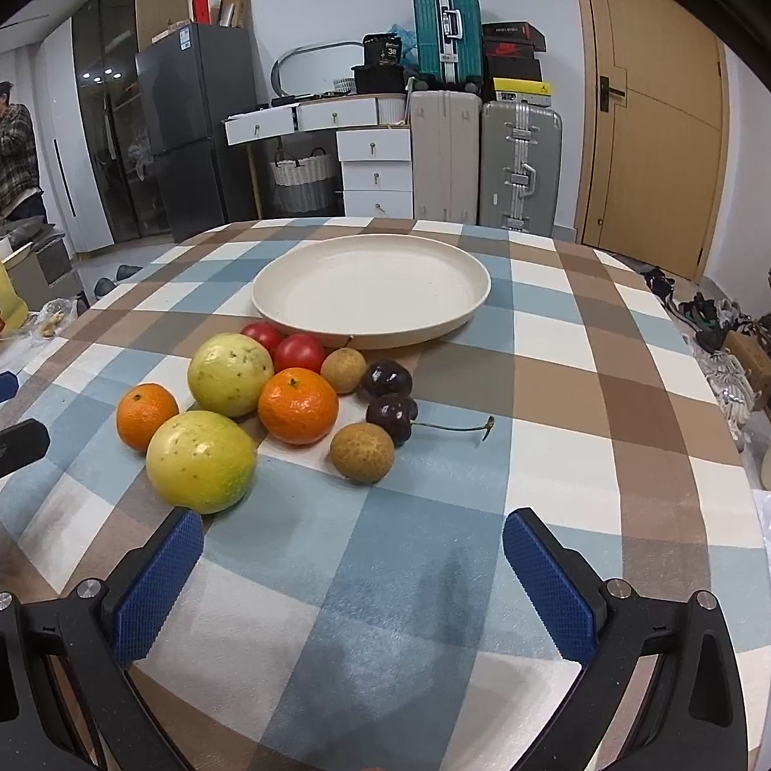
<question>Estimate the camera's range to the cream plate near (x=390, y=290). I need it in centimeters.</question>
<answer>about 33.5 cm</answer>
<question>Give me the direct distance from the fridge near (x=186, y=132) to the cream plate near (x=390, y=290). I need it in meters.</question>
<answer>about 2.763 m</answer>
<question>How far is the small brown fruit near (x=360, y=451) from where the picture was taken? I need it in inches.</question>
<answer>about 7.0 in</answer>
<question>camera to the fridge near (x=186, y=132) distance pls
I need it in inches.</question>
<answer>about 73.6 in</answer>
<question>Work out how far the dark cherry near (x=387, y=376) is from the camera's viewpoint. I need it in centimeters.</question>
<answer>about 21.8 cm</answer>
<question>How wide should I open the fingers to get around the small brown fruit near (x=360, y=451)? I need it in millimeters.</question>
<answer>about 32 mm</answer>
